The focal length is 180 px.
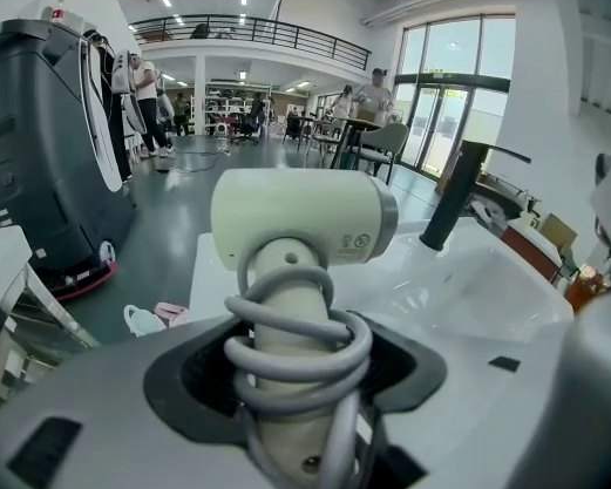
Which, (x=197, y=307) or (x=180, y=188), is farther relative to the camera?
(x=180, y=188)

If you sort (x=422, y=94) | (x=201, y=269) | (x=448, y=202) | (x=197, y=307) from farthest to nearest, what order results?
(x=422, y=94) > (x=448, y=202) > (x=201, y=269) > (x=197, y=307)

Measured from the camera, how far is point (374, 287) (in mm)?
193

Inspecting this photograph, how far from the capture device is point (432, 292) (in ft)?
0.66

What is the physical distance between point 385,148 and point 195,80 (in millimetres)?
4888

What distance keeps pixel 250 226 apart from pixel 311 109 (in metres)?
6.08

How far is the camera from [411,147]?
13.064 feet

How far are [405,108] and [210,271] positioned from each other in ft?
19.21

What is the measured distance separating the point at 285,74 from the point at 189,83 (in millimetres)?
3120

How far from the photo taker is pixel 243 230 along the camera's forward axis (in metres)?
0.11

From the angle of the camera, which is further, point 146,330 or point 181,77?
point 181,77

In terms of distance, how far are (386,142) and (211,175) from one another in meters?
1.72

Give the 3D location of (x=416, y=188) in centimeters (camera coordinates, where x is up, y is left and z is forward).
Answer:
(92.5, -191.4, 265.4)

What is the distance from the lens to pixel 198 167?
1718 millimetres

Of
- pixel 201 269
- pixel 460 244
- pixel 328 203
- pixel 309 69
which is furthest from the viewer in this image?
pixel 309 69

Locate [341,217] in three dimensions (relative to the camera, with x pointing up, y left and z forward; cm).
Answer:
(1.7, -2.3, 10.9)

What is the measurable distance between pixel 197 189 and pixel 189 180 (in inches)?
10.52

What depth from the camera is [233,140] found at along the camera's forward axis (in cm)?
340.2

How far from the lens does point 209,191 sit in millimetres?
1286

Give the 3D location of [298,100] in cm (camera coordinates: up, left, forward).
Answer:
(454.8, 18.1, 452.7)

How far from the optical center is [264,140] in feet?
13.04

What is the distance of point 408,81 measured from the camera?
10.592 ft
